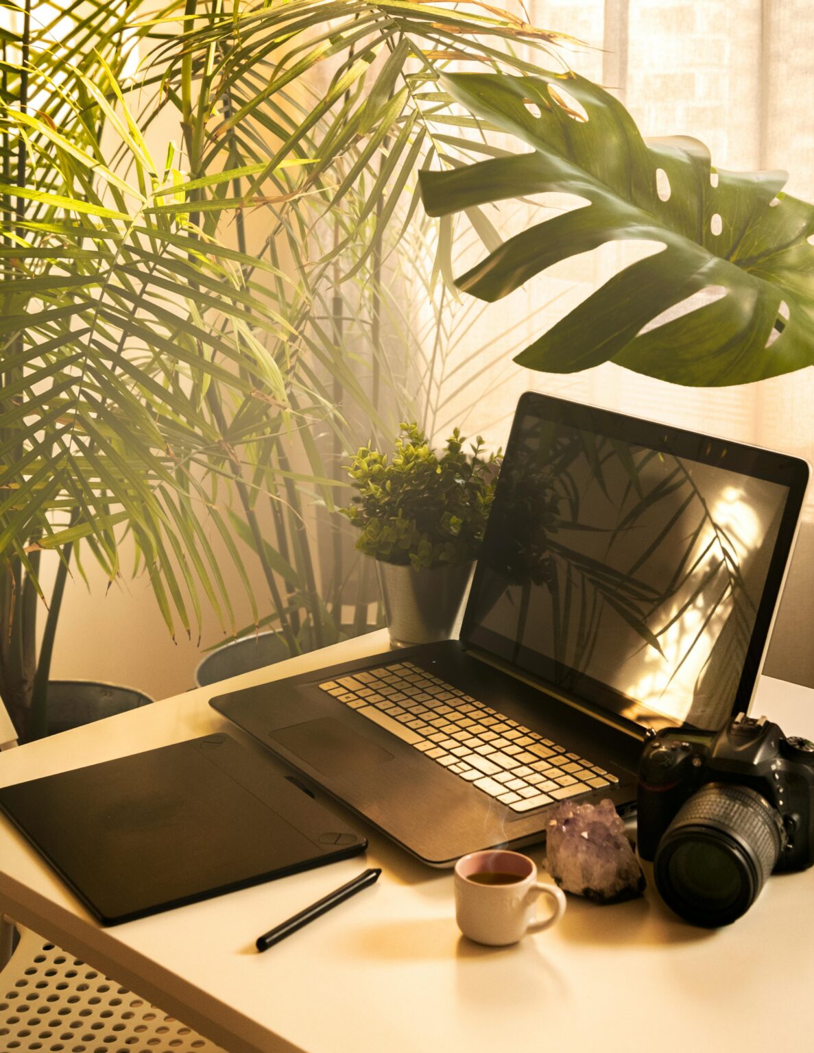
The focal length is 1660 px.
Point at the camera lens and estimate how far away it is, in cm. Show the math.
Pixel: (719, 854)
Edge pixels: (682, 916), (753, 790)
Apparent span = sqrt((753 - 682)^2 + (916 - 790)^2) = 145 px
Actual span ≈ 10.1 cm
Depth = focal length * actual span / apparent span = 1660 * 10.1 / 145 = 115.6 cm
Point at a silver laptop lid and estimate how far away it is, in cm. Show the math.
Pixel: (632, 563)
Edge pixels: (499, 481), (764, 642)
Apparent span = sqrt((764 - 499)^2 + (642 - 481)^2) = 310 px
Actual span ≈ 26.5 cm
Depth = focal length * actual span / apparent span = 1660 * 26.5 / 310 = 141.9 cm
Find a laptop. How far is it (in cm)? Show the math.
Pixel: (556, 637)
Edge pixels: (341, 801), (788, 456)
Apparent span = sqrt((788 - 341)^2 + (801 - 456)^2) = 565 px
Actual span ≈ 48.0 cm
Depth = focal length * actual span / apparent span = 1660 * 48.0 / 565 = 141.0 cm
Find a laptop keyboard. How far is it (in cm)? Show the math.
Pixel: (469, 737)
Edge pixels: (326, 681), (589, 792)
Apparent span = sqrt((589 - 326)^2 + (792 - 681)^2) = 285 px
Actual span ≈ 24.2 cm
Depth = focal length * actual span / apparent span = 1660 * 24.2 / 285 = 141.0 cm
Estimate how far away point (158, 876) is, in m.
1.203
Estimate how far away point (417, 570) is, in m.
1.622
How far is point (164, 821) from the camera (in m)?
1.269
